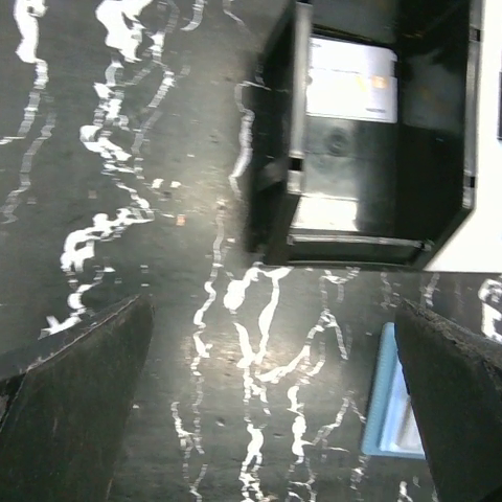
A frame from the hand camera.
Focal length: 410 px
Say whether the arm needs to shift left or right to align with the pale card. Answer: right
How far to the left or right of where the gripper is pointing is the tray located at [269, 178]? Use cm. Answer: 0.4 centimeters left
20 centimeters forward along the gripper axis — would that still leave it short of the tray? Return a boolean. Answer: false
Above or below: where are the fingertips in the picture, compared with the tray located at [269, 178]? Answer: below
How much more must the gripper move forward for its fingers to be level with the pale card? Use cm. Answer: 21.2 centimeters
